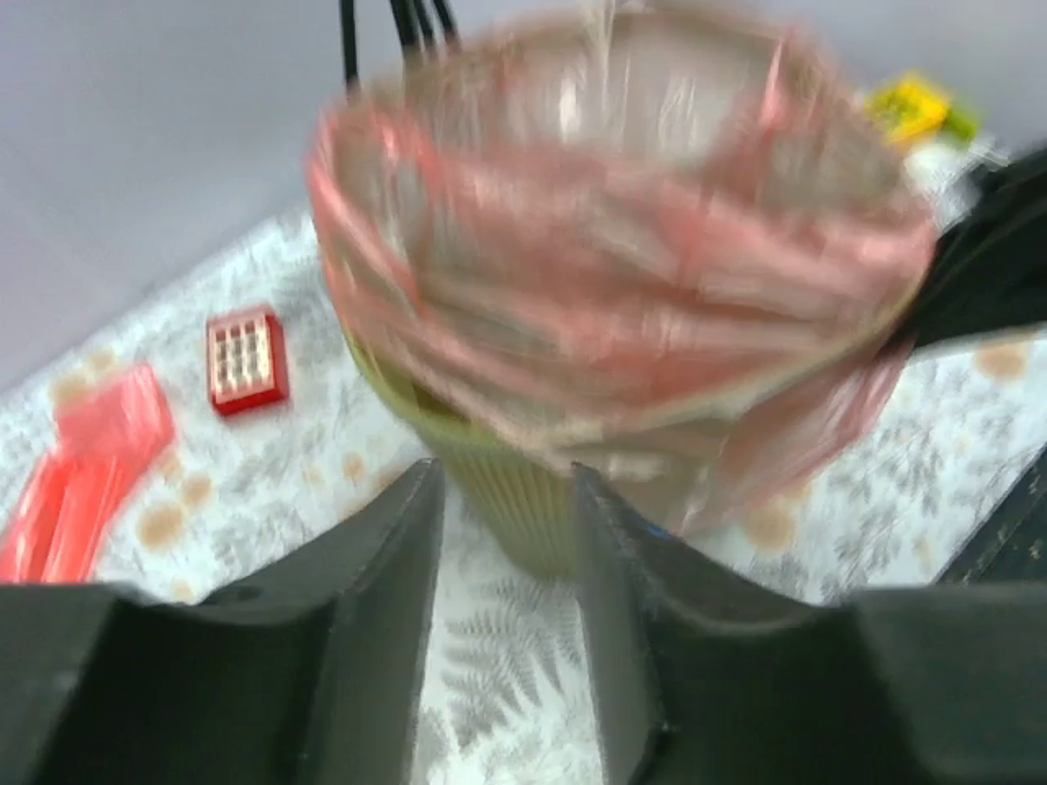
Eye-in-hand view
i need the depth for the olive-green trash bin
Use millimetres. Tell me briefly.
Maybe 296 mm.
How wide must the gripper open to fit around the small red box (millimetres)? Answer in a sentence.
It measures about 68 mm.
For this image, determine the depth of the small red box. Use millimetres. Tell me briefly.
Somewhere near 595 mm.
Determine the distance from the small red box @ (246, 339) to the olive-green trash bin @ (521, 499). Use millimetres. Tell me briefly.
Looks like 404 mm.
